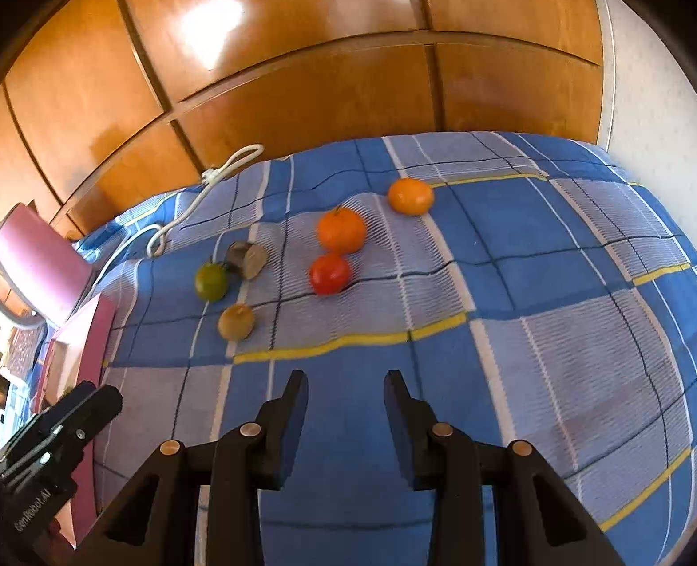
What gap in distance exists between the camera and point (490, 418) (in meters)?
0.115

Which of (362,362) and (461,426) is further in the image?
(362,362)

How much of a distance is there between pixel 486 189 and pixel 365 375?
214 mm

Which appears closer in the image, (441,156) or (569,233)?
(569,233)

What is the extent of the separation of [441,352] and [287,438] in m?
0.105

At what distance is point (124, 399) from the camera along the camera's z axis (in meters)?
0.169

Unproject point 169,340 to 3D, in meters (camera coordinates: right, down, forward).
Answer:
(-0.162, 0.049, 0.205)

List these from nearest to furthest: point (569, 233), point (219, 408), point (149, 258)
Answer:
point (219, 408), point (569, 233), point (149, 258)

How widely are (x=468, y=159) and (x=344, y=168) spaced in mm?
149

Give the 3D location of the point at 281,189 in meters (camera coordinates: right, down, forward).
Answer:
(-0.080, -0.114, 0.311)

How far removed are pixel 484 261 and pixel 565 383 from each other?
4.17 inches

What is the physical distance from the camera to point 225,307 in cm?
21.6

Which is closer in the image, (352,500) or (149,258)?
(352,500)

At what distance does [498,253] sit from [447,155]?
0.553ft

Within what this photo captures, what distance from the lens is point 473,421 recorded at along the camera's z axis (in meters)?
0.117

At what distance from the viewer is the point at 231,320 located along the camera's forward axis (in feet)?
0.593

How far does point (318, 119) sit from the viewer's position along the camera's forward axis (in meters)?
0.347

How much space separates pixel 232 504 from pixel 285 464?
25 millimetres

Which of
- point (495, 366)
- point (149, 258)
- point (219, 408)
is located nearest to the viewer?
point (495, 366)

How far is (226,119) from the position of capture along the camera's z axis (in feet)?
1.068

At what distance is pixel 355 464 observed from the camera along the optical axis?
117mm

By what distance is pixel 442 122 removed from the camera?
0.358 m

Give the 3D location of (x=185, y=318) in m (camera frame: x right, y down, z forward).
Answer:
(-0.150, 0.030, 0.218)
